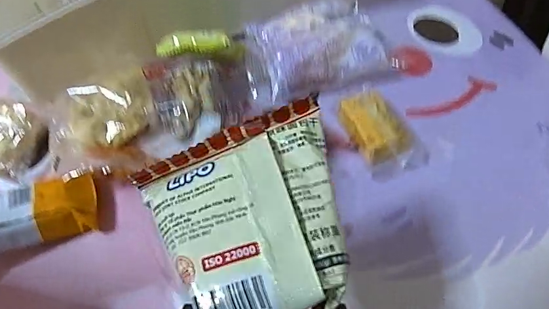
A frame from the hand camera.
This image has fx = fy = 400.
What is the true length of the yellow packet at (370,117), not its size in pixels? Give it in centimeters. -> 5.5
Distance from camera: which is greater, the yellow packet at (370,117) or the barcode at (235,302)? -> yellow packet
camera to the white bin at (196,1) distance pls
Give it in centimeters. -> 25.8
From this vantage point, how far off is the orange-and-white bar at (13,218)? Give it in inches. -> 8.6
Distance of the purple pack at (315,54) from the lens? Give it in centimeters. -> 24.5
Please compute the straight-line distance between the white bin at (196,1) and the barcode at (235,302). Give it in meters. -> 0.236
